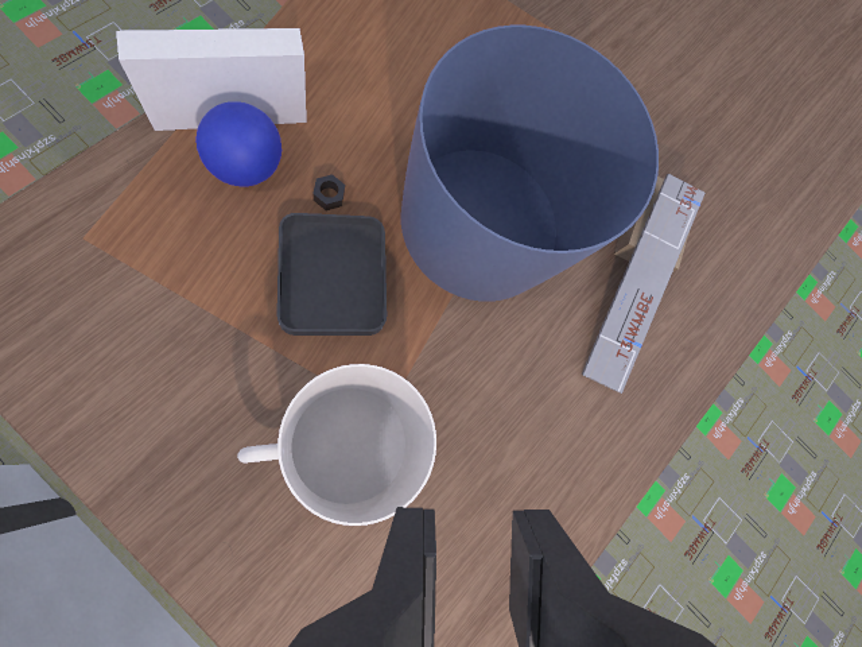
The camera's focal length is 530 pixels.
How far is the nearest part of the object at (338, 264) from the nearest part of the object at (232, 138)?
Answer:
3.3 cm
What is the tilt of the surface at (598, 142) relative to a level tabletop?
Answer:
87°
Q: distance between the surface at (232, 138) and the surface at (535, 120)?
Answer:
25.4 cm
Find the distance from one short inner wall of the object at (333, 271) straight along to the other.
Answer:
10.0 cm
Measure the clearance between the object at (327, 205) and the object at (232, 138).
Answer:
3.3 cm
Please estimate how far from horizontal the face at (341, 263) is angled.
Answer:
0°
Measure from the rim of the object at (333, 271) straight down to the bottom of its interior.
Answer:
1.4 cm
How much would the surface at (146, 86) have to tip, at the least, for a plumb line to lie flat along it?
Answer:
0°
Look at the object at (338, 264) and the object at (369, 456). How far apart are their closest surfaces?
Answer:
4.4 cm
